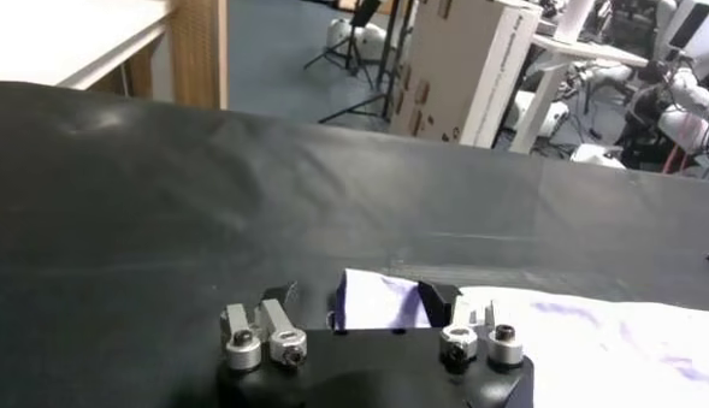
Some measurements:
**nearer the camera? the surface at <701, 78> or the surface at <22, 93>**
The surface at <22, 93>

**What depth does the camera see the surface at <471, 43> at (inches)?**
About 45.8 inches

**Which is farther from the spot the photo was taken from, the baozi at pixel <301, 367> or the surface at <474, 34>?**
I can't answer that: there isn't a baozi in the photo.

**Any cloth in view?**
Yep

